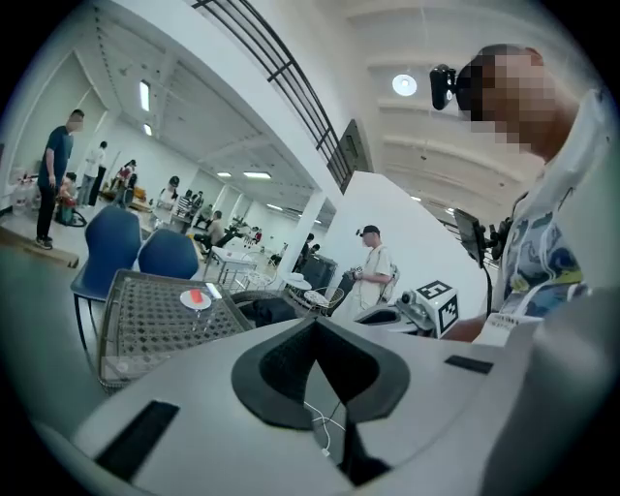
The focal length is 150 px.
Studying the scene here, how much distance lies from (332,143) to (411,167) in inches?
180.43

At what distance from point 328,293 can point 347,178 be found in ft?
10.93

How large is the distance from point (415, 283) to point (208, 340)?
3.50m

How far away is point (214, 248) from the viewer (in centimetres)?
213.7

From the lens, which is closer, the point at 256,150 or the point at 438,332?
the point at 438,332

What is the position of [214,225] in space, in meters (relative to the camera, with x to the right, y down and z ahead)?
(-2.502, -0.523, 3.334)

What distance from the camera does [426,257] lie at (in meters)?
2.74

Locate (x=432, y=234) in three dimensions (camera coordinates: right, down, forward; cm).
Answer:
(270.3, -24.1, 276.5)

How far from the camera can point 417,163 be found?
491.4cm

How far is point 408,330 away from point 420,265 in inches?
134.02

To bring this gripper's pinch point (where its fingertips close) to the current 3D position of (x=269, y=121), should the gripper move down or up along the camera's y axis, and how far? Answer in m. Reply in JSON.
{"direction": "up", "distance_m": 1.764}

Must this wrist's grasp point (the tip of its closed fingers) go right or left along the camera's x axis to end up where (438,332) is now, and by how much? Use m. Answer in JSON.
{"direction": "right", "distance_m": 0.187}

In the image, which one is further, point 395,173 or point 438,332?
point 395,173

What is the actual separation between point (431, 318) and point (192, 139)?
584.3cm

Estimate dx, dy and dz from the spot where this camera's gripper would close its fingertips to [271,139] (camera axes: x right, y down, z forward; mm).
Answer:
(-643, -1719, 1842)

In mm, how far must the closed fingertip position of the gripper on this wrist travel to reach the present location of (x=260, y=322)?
1048

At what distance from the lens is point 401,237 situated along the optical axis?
3046mm

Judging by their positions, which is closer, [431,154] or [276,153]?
[276,153]

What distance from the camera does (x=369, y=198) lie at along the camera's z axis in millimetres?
3575

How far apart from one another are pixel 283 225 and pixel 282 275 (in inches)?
213.13

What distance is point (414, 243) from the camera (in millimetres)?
2909

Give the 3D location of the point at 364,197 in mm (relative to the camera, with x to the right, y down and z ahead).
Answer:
(1374, -1278, 3639)

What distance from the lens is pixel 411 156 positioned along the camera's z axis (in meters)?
4.76

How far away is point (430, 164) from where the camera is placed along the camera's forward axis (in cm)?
452.6

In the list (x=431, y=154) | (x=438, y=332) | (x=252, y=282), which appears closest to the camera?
(x=438, y=332)

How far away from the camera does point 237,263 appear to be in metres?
2.13

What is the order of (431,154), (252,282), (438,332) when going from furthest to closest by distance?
(431,154) > (252,282) > (438,332)
